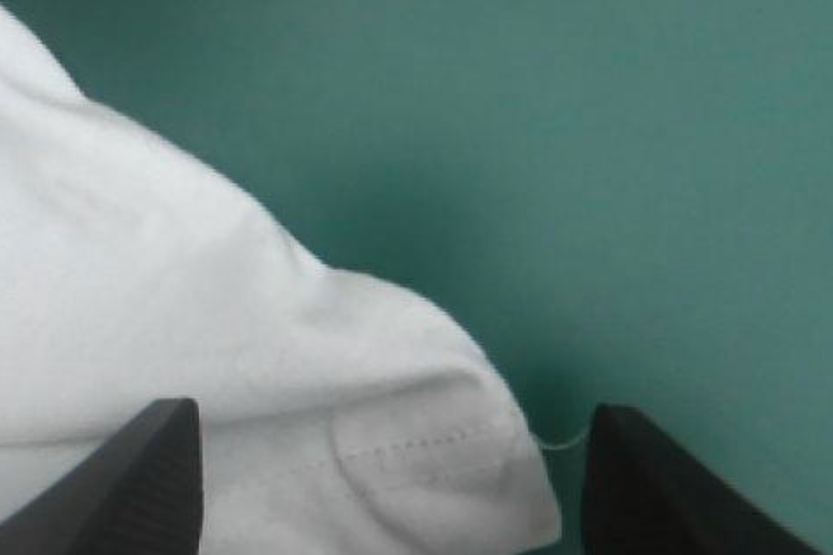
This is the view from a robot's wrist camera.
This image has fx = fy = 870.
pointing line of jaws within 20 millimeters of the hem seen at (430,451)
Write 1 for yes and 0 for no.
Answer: 1
